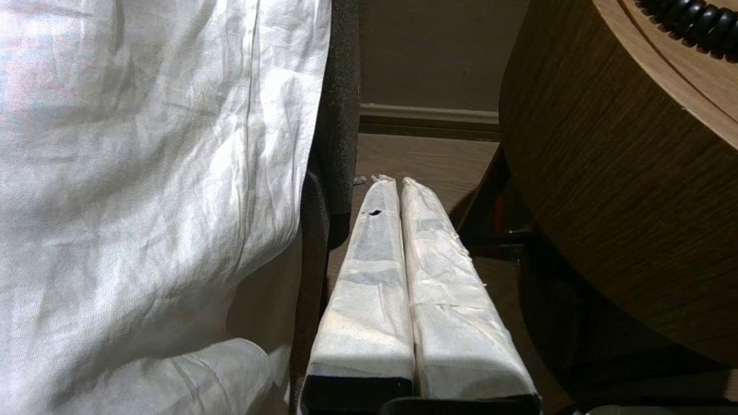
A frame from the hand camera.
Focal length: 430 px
Check whether the distance from the camera to the white bedsheet at (117, 168) is below 80 millimeters.
Answer: Nope
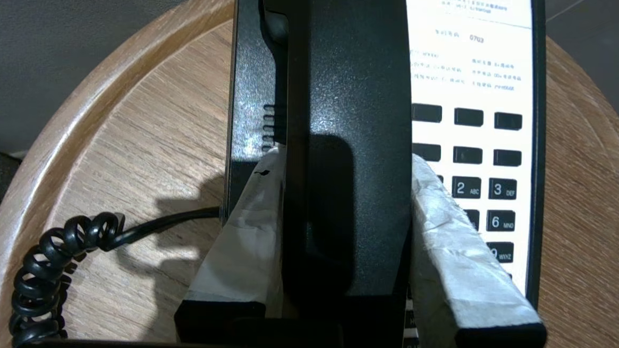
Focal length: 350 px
Check whether the distance from the camera to the spot at (433, 68) is below 86 millimeters.
Answer: Nope
